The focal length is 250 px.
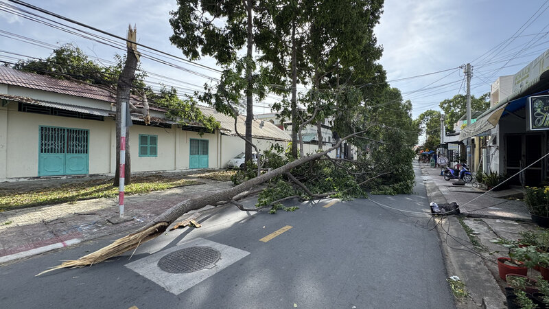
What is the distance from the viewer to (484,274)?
3.22 m

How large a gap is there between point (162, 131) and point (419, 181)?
16476 mm

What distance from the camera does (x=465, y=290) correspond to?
2.95 metres

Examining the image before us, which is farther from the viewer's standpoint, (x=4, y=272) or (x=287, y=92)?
(x=287, y=92)

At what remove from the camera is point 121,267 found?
3.38 m

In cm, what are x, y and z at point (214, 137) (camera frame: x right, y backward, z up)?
(-484, -1978, 136)

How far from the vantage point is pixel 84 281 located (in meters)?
3.01

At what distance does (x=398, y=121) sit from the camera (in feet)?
122

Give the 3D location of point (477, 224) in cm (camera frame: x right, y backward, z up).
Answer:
(456, -550, -156)

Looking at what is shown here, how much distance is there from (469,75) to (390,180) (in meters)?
12.6

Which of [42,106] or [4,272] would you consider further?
[42,106]

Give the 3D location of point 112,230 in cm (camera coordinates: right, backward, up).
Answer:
(-330, -501, -155)

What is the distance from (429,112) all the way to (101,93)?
62.8 metres

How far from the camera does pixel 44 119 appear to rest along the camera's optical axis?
11.3 metres

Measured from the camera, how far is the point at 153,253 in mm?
3852

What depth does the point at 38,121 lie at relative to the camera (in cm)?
1116

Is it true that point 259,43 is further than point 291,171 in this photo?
Yes

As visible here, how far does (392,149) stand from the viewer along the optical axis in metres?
10.3

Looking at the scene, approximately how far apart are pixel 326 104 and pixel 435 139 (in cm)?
3898

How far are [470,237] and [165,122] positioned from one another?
14.7 m

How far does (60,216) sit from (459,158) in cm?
2521

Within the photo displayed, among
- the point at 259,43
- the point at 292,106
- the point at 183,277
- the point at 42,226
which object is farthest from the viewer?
the point at 259,43

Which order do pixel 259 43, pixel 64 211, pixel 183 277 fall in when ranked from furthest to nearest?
pixel 259 43, pixel 64 211, pixel 183 277
